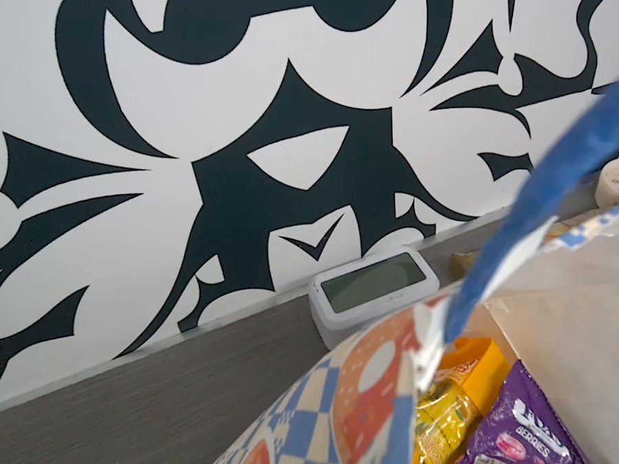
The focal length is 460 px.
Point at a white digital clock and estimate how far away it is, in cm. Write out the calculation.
Location: (360, 291)
Edges: (314, 317), (422, 259)
Apparent size = √((422 − 314)² + (317 − 259)²) = 123 px
Actual size ≈ 14.0 cm
Depth = focal length × actual size / apparent size = 460 × 14.0 / 123 = 52.4 cm
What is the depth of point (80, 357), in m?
0.521
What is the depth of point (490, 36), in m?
0.564
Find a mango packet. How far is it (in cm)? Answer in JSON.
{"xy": [461, 394], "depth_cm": 28.9}
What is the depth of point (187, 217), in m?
0.498
